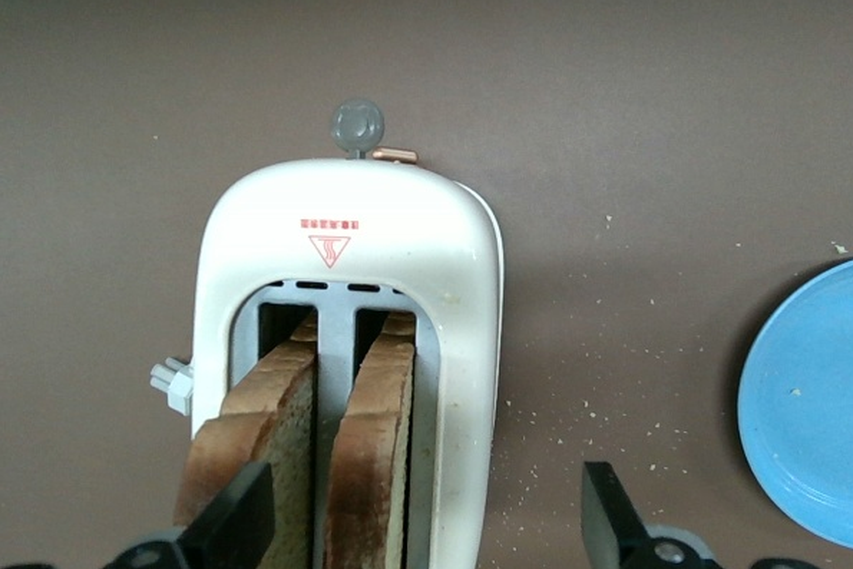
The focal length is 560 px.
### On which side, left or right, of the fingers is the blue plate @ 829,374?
right

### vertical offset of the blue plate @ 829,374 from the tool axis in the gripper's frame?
down: 2.7 centimeters

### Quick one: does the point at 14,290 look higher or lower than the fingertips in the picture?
higher

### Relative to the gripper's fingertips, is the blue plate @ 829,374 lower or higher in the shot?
higher

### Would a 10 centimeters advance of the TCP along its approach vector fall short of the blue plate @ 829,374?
yes

